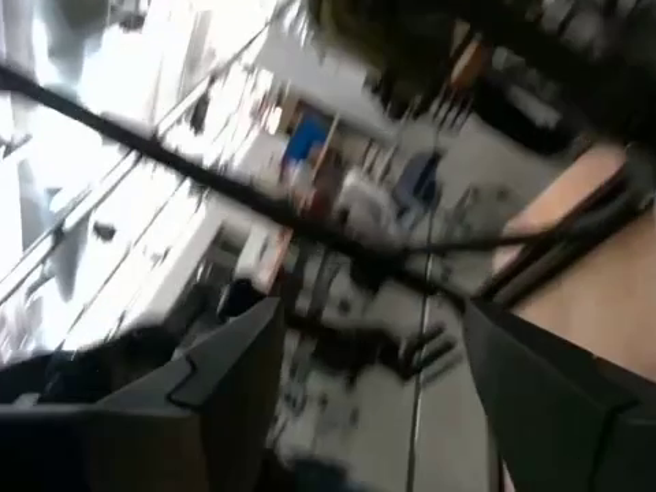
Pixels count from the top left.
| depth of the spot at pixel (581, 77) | 0.45 metres. |
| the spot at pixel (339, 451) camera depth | 3.27 metres. |
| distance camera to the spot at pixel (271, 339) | 0.09 metres. |
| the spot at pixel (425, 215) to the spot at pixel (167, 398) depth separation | 2.48 metres. |
